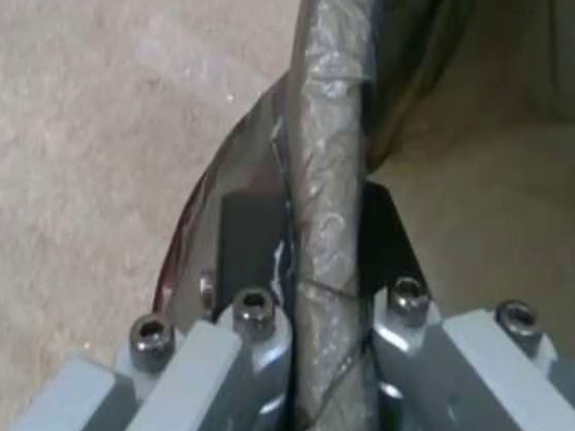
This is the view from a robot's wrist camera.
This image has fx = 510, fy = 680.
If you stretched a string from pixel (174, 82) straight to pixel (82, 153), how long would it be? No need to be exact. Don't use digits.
Nine centimetres
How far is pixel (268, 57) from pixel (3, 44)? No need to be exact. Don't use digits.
Twenty-two centimetres
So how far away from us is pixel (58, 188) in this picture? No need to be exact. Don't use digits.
Thirty-five centimetres
